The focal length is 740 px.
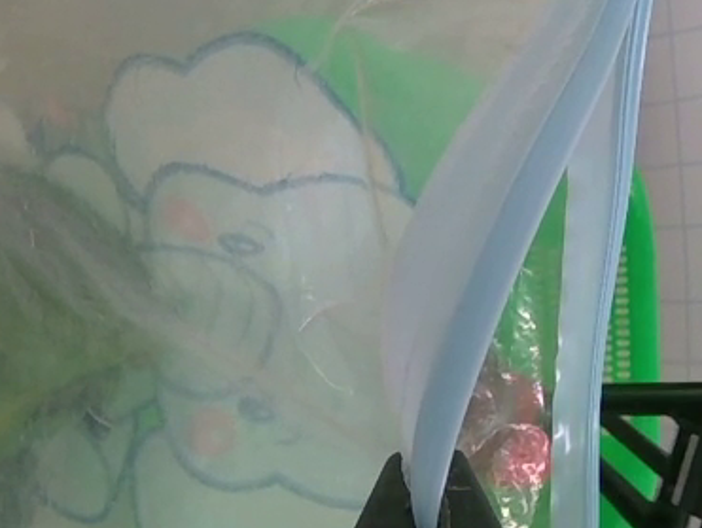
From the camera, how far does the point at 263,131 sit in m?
0.309

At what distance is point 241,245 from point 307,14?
116 mm

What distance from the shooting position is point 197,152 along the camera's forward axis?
305 mm

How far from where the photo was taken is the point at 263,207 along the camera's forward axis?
298 millimetres

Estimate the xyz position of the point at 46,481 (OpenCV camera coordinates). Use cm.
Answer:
(-10.8, 7.8, 27.8)

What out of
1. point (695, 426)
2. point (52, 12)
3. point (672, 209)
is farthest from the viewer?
point (672, 209)

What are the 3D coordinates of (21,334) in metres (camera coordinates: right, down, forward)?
(-0.117, 0.025, 0.277)

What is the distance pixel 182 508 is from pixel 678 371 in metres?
0.626

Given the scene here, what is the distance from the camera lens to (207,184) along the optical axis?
300 mm

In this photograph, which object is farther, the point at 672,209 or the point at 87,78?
the point at 672,209

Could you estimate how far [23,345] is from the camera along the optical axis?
27.6 cm

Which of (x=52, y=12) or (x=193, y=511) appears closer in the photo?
(x=193, y=511)

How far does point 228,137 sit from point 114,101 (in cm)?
4.9

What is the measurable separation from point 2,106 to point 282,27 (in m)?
0.118

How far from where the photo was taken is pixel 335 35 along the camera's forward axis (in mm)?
329

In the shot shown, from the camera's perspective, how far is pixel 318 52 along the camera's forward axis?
0.324 m

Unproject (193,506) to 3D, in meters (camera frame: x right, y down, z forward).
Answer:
(-0.058, 0.089, 0.284)

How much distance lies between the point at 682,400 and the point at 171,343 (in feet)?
0.648

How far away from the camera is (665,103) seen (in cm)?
77.8

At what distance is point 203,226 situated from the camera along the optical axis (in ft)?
0.973

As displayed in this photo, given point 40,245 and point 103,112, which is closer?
point 40,245

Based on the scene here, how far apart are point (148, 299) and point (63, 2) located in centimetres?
12.8

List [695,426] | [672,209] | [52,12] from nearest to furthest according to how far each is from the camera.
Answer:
[695,426] → [52,12] → [672,209]
